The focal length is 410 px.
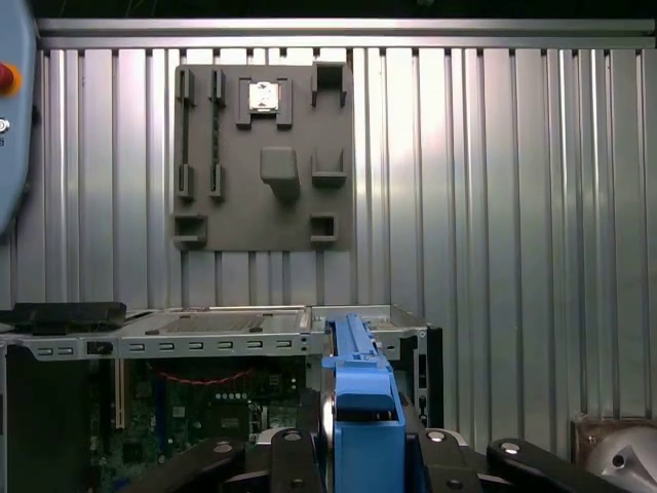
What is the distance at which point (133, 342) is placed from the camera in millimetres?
301

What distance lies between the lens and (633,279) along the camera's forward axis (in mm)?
494

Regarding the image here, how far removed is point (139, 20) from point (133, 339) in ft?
1.29

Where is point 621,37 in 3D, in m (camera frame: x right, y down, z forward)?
(0.363, -0.266, 0.498)

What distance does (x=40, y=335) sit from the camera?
0.31 metres

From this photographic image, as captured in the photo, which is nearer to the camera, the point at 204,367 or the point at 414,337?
the point at 414,337

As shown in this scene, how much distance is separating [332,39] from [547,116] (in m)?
0.28

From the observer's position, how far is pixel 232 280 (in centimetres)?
47.6

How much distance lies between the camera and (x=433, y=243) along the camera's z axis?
48.6 cm

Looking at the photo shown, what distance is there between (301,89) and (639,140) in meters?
0.42

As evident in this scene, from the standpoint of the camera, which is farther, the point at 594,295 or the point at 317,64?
the point at 594,295

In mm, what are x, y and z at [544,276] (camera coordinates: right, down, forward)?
(262, 30, 490)

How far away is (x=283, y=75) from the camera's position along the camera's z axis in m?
0.47

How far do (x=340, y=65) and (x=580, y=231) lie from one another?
0.35 meters

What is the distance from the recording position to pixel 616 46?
1.633ft

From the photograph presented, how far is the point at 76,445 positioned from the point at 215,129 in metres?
0.37

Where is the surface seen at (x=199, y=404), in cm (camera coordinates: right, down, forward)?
(-14.5, 17.1, 45.3)

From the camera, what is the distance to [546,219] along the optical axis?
491mm

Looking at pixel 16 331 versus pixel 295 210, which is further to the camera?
pixel 295 210

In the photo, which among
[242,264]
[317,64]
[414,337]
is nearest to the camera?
[414,337]

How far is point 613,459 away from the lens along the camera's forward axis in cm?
45.7

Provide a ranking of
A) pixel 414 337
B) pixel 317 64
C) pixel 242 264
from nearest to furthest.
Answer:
pixel 414 337 < pixel 317 64 < pixel 242 264

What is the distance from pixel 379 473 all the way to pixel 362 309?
0.35 meters
